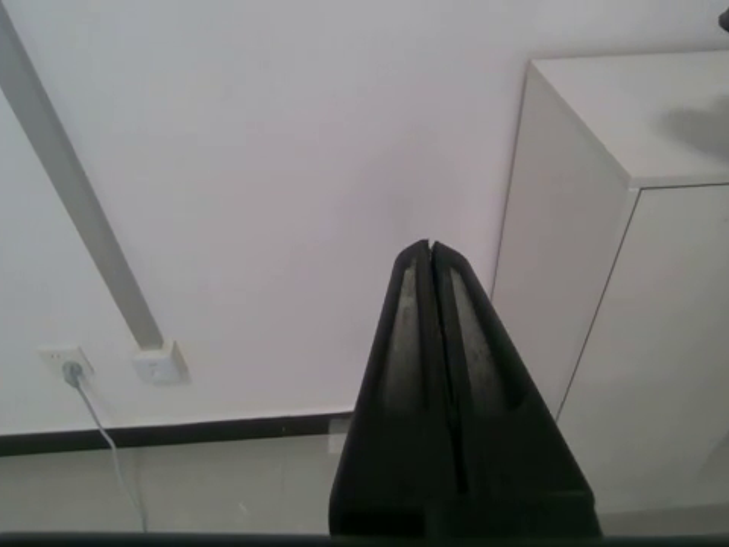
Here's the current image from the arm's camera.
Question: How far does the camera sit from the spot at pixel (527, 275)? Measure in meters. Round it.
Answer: About 0.61 m from the camera.

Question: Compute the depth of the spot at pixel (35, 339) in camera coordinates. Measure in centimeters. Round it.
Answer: The depth is 83 cm.

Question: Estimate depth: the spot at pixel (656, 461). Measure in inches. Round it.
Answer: It's 25 in away.

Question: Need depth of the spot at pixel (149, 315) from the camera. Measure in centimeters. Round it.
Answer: That's 79 cm.

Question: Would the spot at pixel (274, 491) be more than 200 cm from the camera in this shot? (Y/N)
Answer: N.

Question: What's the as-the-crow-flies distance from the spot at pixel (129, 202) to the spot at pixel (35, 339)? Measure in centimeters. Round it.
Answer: About 35 cm.

